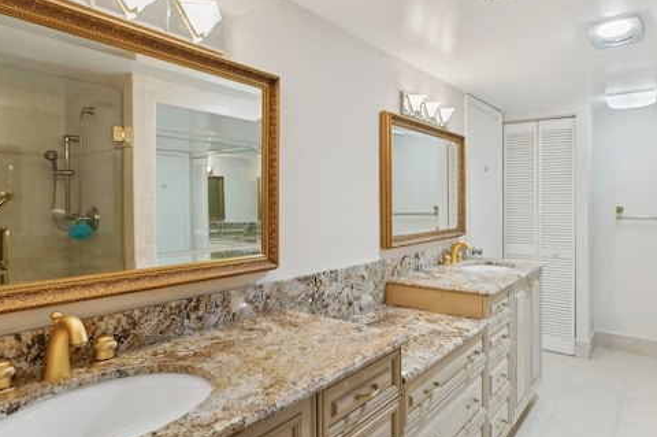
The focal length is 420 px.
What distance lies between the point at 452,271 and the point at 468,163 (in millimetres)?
1085

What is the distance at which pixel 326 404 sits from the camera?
1127 mm

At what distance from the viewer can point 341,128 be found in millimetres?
2088

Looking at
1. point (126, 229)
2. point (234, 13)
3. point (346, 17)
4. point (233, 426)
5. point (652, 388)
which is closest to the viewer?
point (233, 426)

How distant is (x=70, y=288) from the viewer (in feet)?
3.94

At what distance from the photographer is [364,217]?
88.4 inches

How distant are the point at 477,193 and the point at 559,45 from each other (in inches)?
56.8

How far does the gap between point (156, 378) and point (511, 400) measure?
2.01 metres

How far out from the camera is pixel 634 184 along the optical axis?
3680mm

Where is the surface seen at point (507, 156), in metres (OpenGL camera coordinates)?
(1.76, 0.60, -4.01)

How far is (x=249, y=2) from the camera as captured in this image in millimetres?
1673

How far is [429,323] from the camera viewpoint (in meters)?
1.99

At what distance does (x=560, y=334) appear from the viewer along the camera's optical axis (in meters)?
3.72

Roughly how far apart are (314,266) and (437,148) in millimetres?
1418

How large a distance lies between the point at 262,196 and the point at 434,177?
1.51 m

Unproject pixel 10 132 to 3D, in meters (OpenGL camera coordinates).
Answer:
(-0.78, 0.21, -1.12)

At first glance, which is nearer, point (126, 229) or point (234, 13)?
point (126, 229)

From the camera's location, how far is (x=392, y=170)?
2408 mm

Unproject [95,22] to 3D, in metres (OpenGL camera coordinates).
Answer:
(-0.65, 0.55, -1.25)

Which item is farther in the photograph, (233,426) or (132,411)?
(132,411)

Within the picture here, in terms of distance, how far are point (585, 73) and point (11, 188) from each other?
309 cm

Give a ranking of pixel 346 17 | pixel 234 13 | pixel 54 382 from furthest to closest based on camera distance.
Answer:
pixel 346 17 → pixel 234 13 → pixel 54 382

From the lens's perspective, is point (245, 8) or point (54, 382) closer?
point (54, 382)
